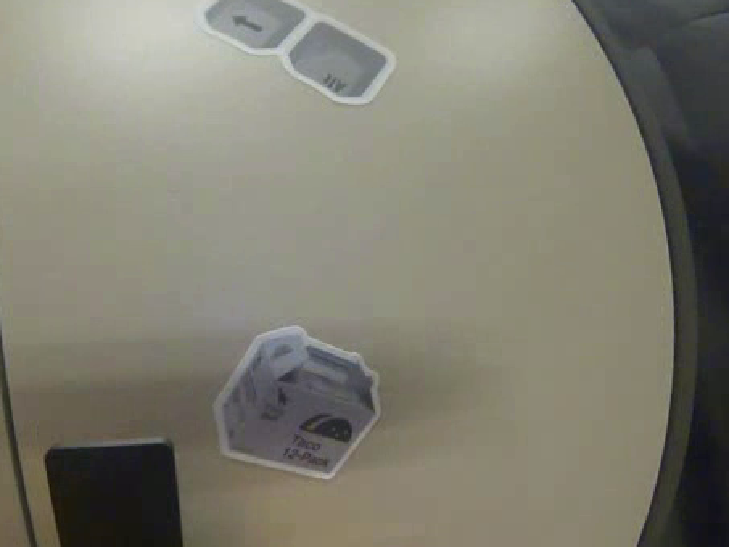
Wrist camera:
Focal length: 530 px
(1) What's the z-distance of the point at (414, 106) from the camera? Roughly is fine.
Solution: ~6 inches
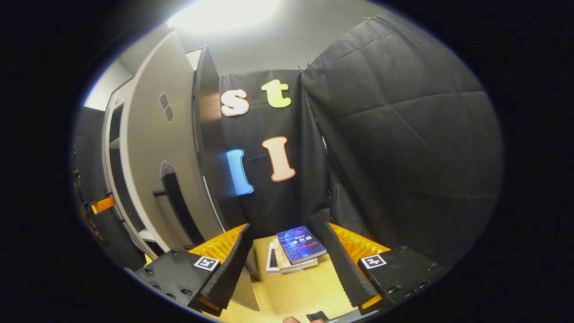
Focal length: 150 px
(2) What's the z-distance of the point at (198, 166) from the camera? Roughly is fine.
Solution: ~12 inches
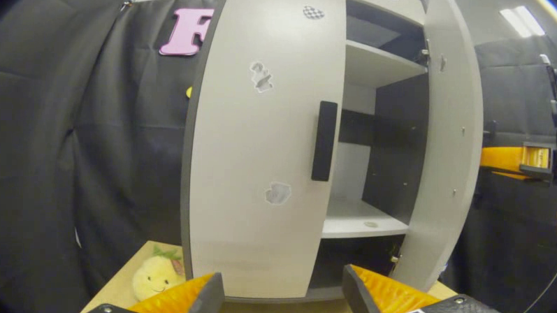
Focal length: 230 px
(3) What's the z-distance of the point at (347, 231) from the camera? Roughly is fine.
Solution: ~19 inches
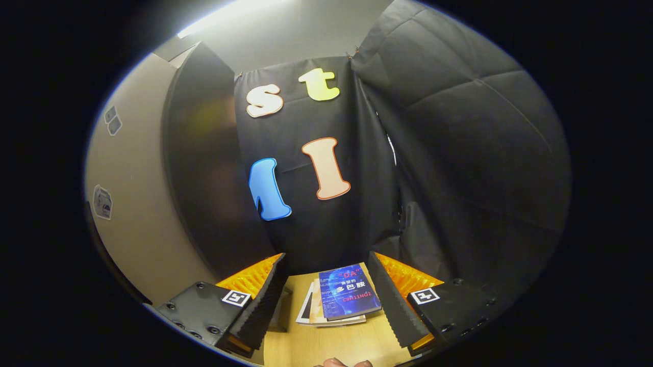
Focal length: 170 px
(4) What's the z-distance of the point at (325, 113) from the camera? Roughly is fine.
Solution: ~29 inches
